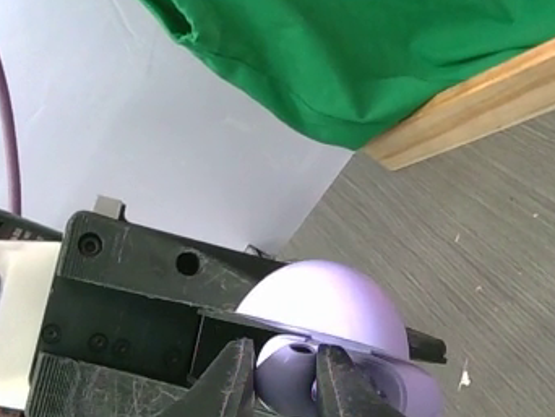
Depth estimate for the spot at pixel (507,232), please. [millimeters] 464
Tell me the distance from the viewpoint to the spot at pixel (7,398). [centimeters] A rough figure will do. 21
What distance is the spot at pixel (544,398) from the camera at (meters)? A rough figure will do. 0.37
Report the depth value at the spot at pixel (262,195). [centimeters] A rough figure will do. 76
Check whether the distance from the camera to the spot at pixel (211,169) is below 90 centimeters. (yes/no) yes
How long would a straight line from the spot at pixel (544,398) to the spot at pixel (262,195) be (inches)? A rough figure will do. 18
